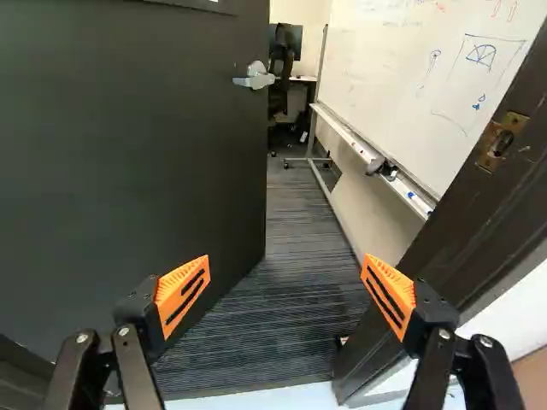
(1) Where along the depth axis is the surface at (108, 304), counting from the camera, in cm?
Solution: 60.5 centimeters.
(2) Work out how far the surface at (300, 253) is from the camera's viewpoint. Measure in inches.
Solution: It's roughly 54.7 inches from the lens.
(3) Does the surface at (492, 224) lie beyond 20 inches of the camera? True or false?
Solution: False.
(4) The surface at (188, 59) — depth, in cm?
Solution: Maybe 50.8 centimeters.
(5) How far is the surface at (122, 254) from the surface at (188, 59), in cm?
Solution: About 55.4 centimeters, straight-line.
